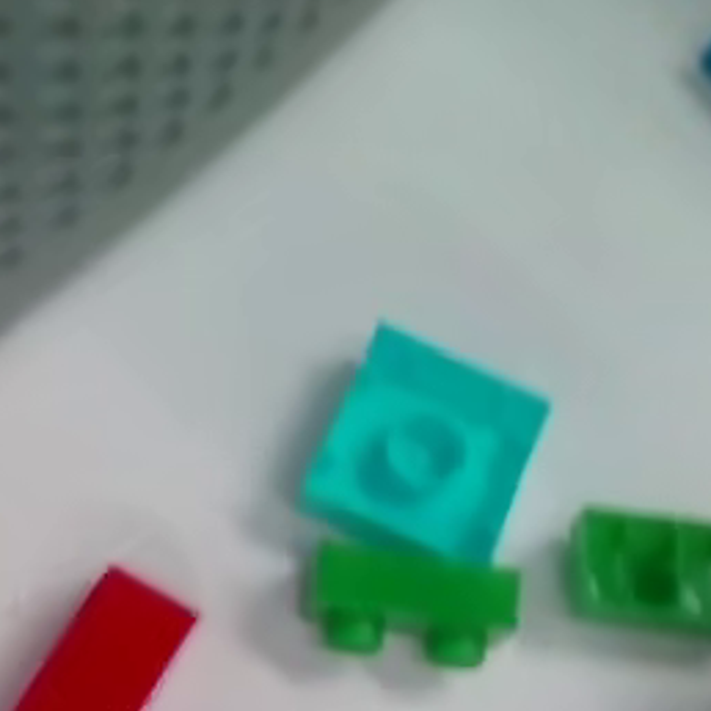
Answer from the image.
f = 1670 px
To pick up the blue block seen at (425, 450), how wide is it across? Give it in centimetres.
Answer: 3.1
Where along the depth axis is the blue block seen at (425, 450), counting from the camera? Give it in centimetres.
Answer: 26.7
